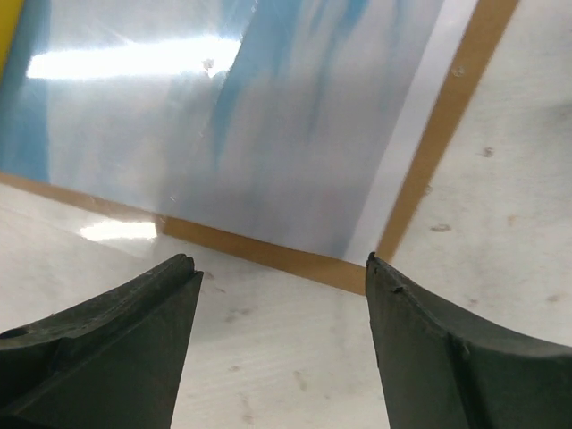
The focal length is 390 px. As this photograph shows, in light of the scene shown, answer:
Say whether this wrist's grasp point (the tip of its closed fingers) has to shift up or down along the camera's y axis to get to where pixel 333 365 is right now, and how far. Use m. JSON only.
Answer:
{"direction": "down", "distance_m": 0.067}

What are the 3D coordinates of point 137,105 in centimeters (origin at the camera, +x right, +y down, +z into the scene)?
(-6.0, -4.4, 15.7)

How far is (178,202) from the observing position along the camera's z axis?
0.565 ft

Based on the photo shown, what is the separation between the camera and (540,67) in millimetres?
184

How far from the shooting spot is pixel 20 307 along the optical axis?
177 millimetres

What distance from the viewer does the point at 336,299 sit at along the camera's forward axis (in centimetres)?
20.5

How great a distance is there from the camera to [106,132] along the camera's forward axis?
159mm

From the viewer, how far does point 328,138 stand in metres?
0.174

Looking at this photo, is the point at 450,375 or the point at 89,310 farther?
the point at 89,310

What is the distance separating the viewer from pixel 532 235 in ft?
0.702

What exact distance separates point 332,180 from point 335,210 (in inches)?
0.60

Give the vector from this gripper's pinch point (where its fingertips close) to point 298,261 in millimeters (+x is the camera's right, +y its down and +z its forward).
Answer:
(9, 4, 42)

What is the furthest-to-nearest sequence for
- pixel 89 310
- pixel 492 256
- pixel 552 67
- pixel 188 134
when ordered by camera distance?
1. pixel 492 256
2. pixel 552 67
3. pixel 188 134
4. pixel 89 310

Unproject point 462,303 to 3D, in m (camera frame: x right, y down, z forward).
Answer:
(0.102, 0.051, 0.220)

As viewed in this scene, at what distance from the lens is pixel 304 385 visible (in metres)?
0.219

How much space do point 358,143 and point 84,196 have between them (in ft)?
0.402

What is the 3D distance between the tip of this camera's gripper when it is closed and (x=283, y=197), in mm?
40

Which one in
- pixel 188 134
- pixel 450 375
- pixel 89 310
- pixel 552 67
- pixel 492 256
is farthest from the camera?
pixel 492 256

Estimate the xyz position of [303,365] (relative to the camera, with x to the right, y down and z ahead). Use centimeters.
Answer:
(1.0, 8.4, 21.4)

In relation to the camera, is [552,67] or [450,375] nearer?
[450,375]

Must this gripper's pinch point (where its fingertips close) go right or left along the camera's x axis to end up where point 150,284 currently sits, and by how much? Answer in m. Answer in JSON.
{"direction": "left", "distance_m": 0.035}

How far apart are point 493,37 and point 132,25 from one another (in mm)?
155

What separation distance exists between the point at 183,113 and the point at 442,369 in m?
0.136

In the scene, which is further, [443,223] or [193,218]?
[443,223]

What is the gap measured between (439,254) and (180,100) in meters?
0.151

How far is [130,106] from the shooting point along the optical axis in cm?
15.7

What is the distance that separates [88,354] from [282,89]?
127 millimetres
